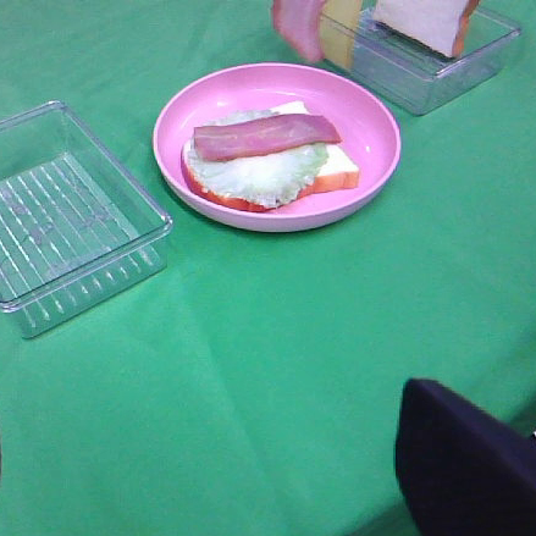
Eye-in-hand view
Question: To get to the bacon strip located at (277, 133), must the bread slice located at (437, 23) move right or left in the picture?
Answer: Left.

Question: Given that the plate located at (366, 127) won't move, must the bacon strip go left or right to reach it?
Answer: Right.

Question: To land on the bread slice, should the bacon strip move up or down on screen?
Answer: Up.

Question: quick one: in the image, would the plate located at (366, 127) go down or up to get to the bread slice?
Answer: Up.

